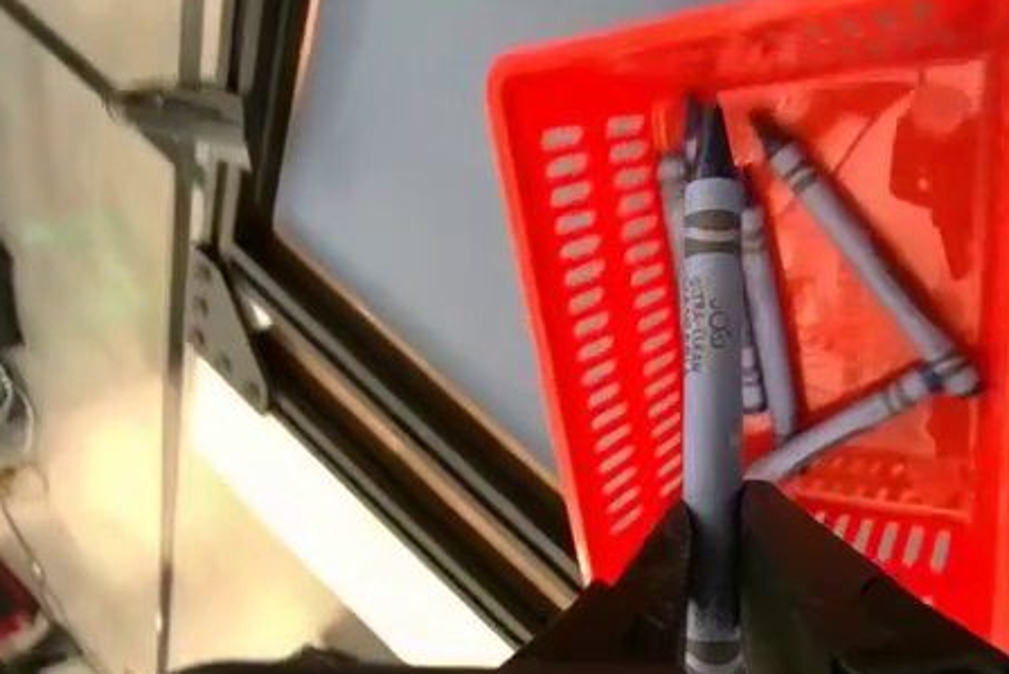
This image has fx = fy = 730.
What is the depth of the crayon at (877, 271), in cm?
18.9
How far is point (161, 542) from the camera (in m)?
2.720
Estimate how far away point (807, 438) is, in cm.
21.4
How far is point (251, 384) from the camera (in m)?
0.339
